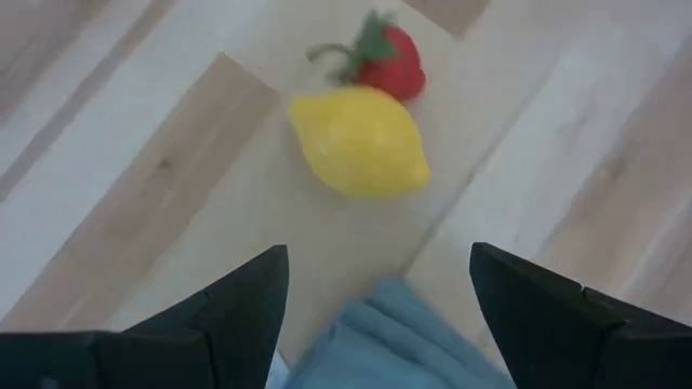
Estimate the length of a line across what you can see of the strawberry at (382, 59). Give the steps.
Physical size ≈ 3.3 cm
Edges: (346, 83), (412, 41)
Size in pixels = √((412 − 346)² + (83 − 41)²) = 78 px
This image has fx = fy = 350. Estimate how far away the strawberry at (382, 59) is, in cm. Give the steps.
Distance = focal length × physical size ÷ size in pixels = 350 × 3.3 ÷ 78 = 14.8 cm
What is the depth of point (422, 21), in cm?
17.2
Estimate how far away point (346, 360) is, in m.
0.138
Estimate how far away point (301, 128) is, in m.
0.138
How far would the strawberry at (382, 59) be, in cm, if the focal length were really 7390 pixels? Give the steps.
Distance = focal length × physical size ÷ size in pixels = 7390 × 3.3 ÷ 78 = 312.7 cm
